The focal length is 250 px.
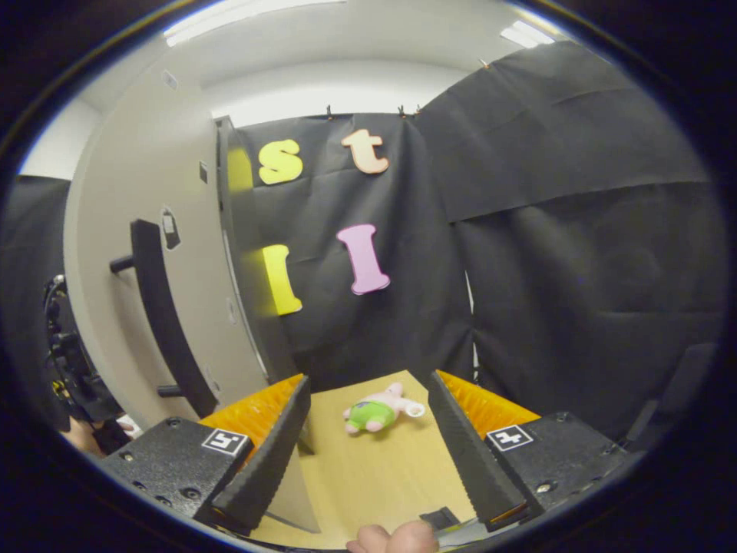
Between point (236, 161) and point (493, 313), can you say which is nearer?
point (236, 161)

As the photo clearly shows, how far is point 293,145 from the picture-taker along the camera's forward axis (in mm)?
1070

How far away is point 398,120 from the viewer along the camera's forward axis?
1.151 metres

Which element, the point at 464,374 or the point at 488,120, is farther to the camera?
the point at 464,374

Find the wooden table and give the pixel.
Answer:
(375, 477)

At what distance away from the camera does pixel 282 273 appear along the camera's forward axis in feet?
3.280

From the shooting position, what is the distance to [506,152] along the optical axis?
74.0 centimetres

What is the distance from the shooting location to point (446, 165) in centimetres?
104.4

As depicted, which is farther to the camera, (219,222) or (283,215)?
(283,215)

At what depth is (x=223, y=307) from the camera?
354mm

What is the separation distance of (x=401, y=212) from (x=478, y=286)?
541 millimetres

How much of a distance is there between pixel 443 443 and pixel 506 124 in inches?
48.70

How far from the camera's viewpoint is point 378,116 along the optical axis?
1.143m

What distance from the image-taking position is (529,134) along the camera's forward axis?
60.8cm

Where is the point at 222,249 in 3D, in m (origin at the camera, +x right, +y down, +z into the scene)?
(-0.279, -0.061, 0.412)

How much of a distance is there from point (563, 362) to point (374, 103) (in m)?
1.805

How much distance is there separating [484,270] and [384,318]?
518 millimetres

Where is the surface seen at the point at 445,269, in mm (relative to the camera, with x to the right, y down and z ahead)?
(365, -36, 1130)

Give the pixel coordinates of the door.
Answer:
(123, 247)
